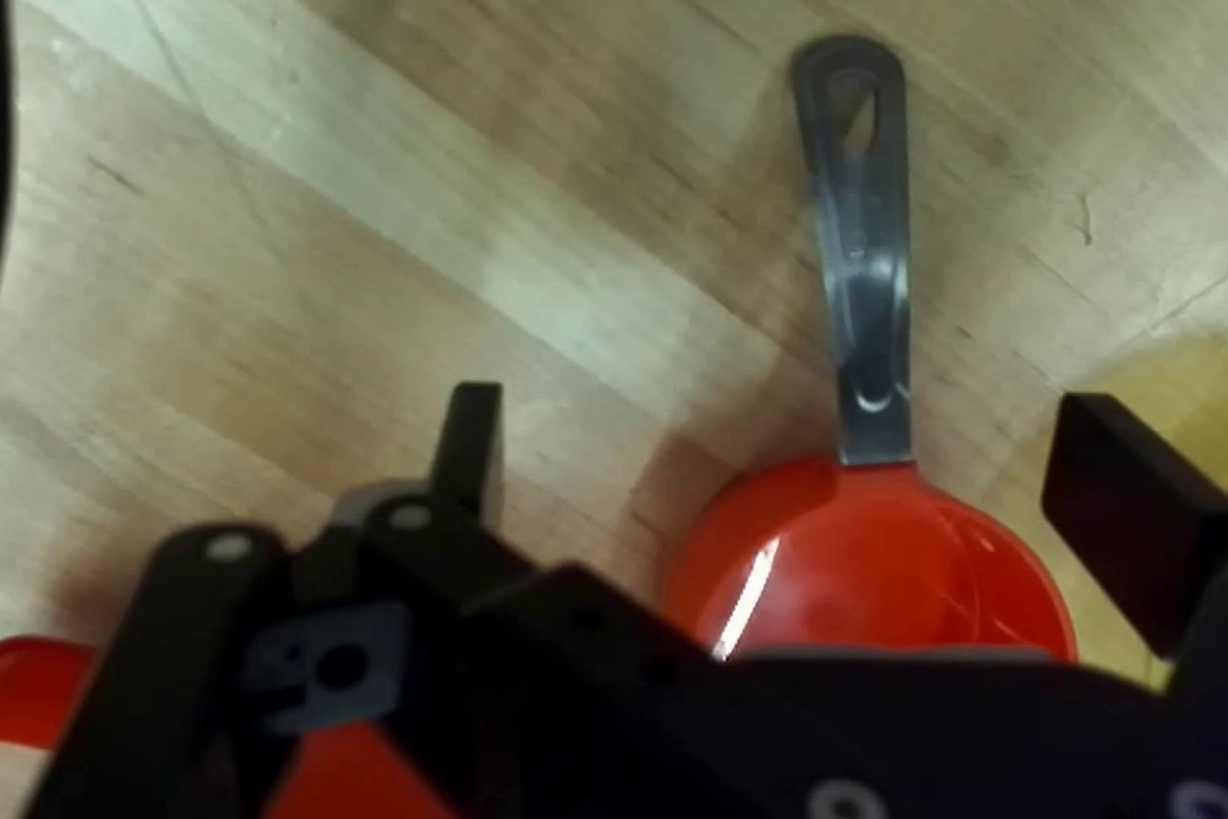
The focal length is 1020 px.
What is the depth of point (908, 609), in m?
0.216
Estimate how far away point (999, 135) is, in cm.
19.4
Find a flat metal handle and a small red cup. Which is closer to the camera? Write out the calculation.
Flat metal handle: pixel (864, 277), depth ≈ 18.0 cm
Small red cup: pixel (867, 570), depth ≈ 21.3 cm
Compare the depths: 18.0 < 21.3
Answer: flat metal handle
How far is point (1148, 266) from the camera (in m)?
0.206
